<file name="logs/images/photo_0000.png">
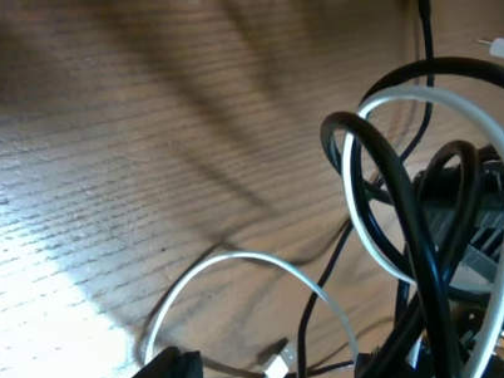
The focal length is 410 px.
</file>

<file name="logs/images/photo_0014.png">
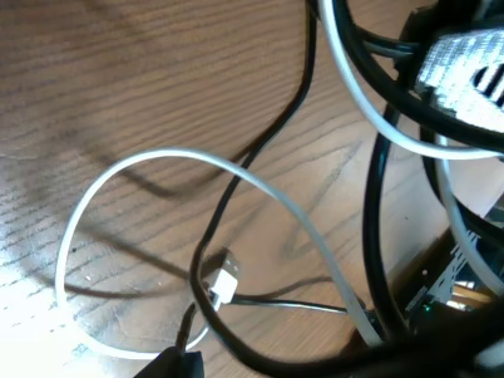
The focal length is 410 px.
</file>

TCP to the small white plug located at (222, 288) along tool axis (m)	0.13
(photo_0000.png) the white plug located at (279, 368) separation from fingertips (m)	0.18
